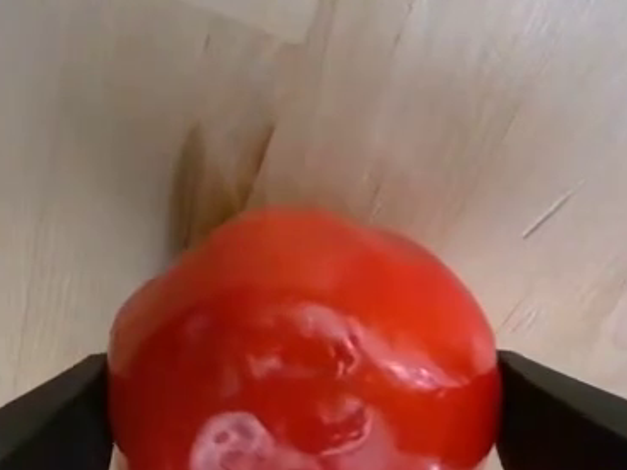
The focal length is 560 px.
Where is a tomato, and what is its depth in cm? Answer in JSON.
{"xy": [300, 424], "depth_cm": 8.4}
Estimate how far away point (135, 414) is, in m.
0.091
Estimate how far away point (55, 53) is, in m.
0.117
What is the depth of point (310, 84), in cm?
11.6
